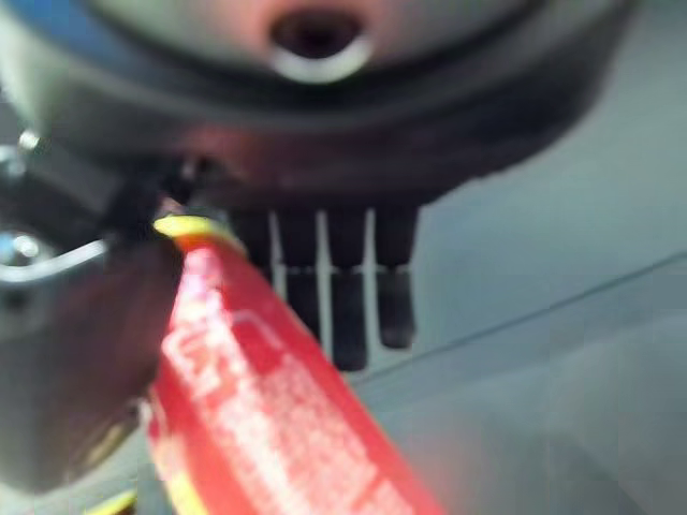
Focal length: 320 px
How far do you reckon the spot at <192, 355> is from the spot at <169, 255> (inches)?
1.2
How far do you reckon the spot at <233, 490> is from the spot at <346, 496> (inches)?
1.0
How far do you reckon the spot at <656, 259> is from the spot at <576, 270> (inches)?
2.1
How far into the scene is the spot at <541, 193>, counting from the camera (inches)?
11.4
